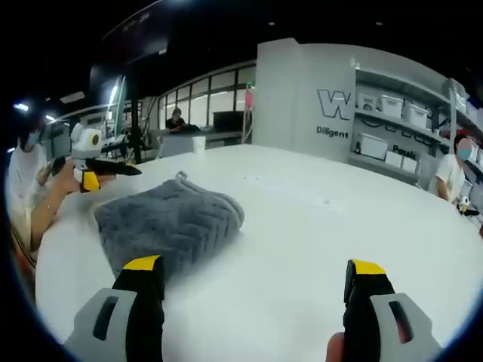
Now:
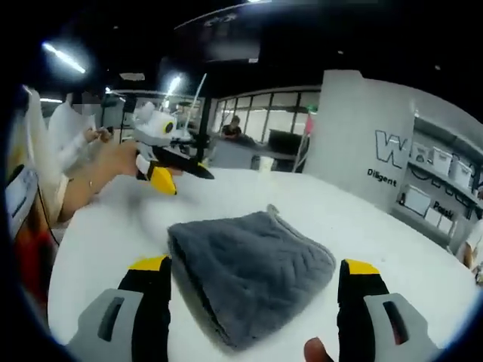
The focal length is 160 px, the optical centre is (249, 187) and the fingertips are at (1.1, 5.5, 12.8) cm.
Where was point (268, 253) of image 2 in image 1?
[159, 209]
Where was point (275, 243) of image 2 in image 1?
[172, 201]
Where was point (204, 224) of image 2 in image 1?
[119, 200]
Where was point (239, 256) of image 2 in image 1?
[136, 216]
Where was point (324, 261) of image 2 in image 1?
[217, 206]
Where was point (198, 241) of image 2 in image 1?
[111, 214]
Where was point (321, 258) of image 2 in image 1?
[212, 203]
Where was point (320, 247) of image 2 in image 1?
[219, 196]
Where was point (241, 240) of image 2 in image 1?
[141, 204]
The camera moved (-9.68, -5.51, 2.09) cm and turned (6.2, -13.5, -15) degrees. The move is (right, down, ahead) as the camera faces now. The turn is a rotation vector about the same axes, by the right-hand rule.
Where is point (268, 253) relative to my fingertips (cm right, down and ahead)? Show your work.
Match in image 1: (159, 209)
Lens distortion: too large to triangulate
Estimated depth ≈ 17.8 cm
Right of the camera ≈ 2.2 cm
Down from the camera ≈ 7.8 cm
From the fingertips = (right, down, depth) − fingertips = (2.2, 7.8, 17.8) − (1.1, 5.5, 12.8) = (1.1, 2.3, 5.0) cm
If I closed now, would that point be between the fingertips? no
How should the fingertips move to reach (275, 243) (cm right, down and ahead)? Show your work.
Match in image 1: (172, 201)
Lens distortion: too large to triangulate
Estimated depth ≈ 20.2 cm
Right of the camera ≈ 3.5 cm
Down from the camera ≈ 7.5 cm
From the fingertips = (right, down, depth) − fingertips = (3.5, 7.5, 20.2) − (1.1, 5.5, 12.8) = (2.4, 2.0, 7.4) cm
If I closed now, would that point be between the fingertips? no
